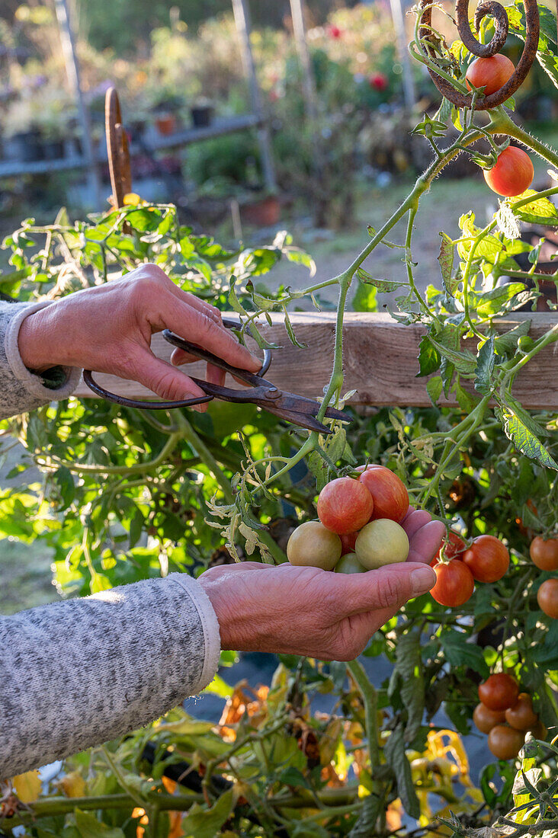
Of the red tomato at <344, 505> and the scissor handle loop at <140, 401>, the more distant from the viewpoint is the scissor handle loop.
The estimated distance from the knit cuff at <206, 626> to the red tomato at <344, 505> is 0.151 m.
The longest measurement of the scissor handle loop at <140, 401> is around 0.109 m.
